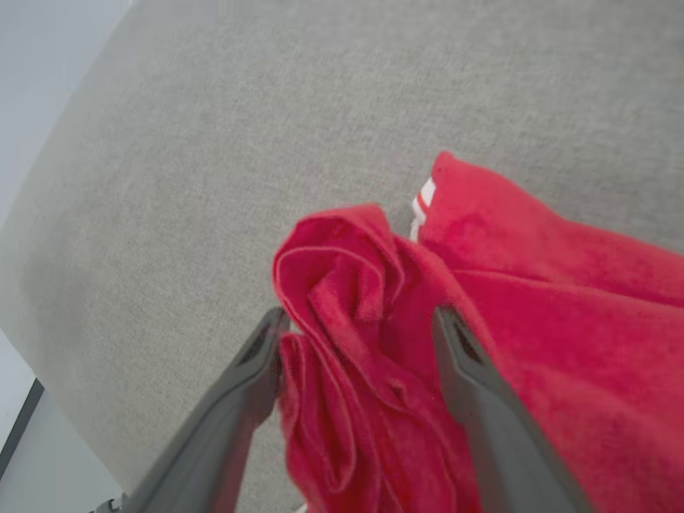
Please give distance of pixel <221, 290> from pixel <353, 84>. Use a full sentence. -> Measured in 3D, the distance from pixel <221, 290> to pixel <353, 84> is 13.9 centimetres.
Please give distance of pixel <87, 85> from pixel <229, 19>. Use a full sentence. -> Measured in 3D, the distance from pixel <87, 85> to pixel <229, 19> is 23.9 centimetres.
Please give distance of pixel <475, 101> from pixel <71, 358>. Use a full sentence. -> Measured in 3D, the distance from pixel <475, 101> to pixel <71, 358> is 31.9 centimetres.
the depth at pixel <221, 290>? Use a full sentence. -> The depth at pixel <221, 290> is 19.8 centimetres.
How far is pixel <353, 84> from where the picture was taken? Use a full sentence. -> Pixel <353, 84> is at a depth of 20.3 centimetres.
Pixel <71, 358> is how far from the camera? Use a full sentence. -> The range from the camera to pixel <71, 358> is 26.3 centimetres.
Estimate how far from the lens pixel <135, 432> is. Use a full sentence. -> Looking through the camera, pixel <135, 432> is about 21.2 centimetres away.
Check the photo: how much farther is pixel <229, 19> than pixel <475, 101>? Use a full sentence. -> Relative to pixel <475, 101>, pixel <229, 19> is further back by 14.1 centimetres.
